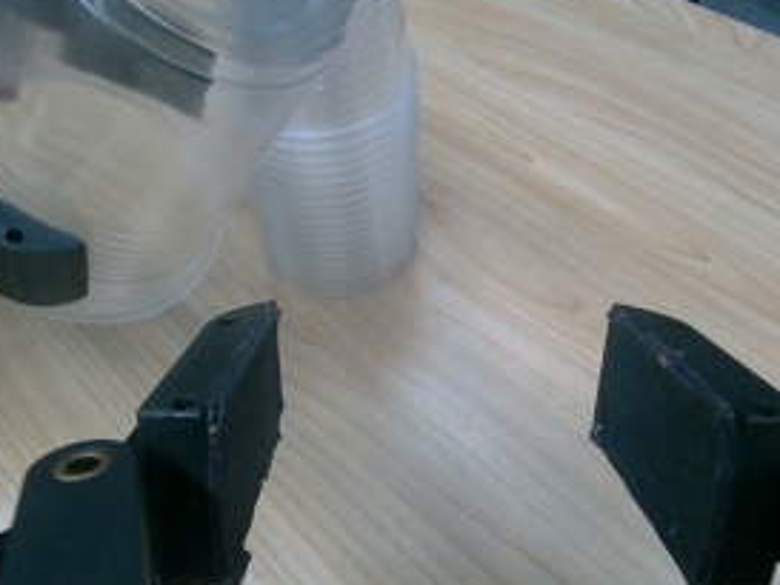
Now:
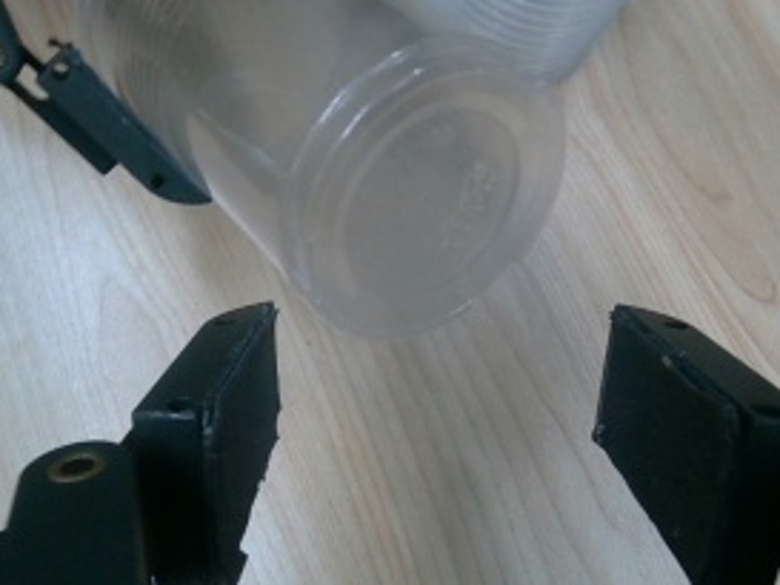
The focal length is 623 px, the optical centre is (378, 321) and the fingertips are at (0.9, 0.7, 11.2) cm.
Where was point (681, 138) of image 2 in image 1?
[521, 274]
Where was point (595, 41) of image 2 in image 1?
[418, 233]
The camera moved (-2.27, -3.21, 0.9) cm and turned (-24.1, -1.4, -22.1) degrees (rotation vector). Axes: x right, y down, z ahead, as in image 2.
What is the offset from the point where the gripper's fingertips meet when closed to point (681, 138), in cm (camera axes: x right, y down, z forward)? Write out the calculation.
Same point in image 1: (521, 274)
Lens distortion: small
With the camera's turn undone = (521, 274) rotated by (24.1, 1.4, 22.1) degrees = (616, 62)
Parallax in y = 62 - 138 = -76 px
Pixels from centre = 62 - 321 = -259 px
Depth = (focal length * move down - pixels from centre * move ahead) / parallax = (623 * (-3.21) - (-259) * 0.9) / (-76) = (-1999.83 - (-233.1)) / (-76) = -1766.73 / (-76) = 23.2 cm
Right of the camera = (x - centre x) * depth / focal length = (681 - 378) * 23.2 / 623 = 11.3 cm
Down from the camera = (y - centre y) * depth / focal length = (138 - 321) * 23.2 / 623 = -6.8 cm
From the fingertips = (right, down, depth) - fingertips = (11.3, -6.8, 23.2) - (0.9, 0.7, 11.2) = (10.4, -7.5, 12.0) cm
If I closed now, would that point be between the fingertips? no
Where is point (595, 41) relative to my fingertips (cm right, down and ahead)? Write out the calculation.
Same point in image 1: (418, 233)
Lens distortion: small
With the camera's turn undone = (418, 233) rotated by (24.1, 1.4, 22.1) degrees = (532, -33)
Parallax in y = -33 - 41 = -74 px
Pixels from centre = -33 - 321 = -354 px
Depth = (focal length * move down - pixels from centre * move ahead) / parallax = (623 * (-3.21) - (-354) * 0.9) / (-74) = (-1999.83 - (-318.6)) / (-74) = -1681.23 / (-74) = 22.7 cm
Right of the camera = (x - centre x) * depth / focal length = (595 - 378) * 22.7 / 623 = 7.9 cm
Down from the camera = (y - centre y) * depth / focal length = (41 - 321) * 22.7 / 623 = -10.2 cm
From the fingertips = (right, down, depth) - fingertips = (7.9, -10.2, 22.7) - (0.9, 0.7, 11.2) = (7.0, -10.9, 11.5) cm
If I closed now, would that point be between the fingertips? no
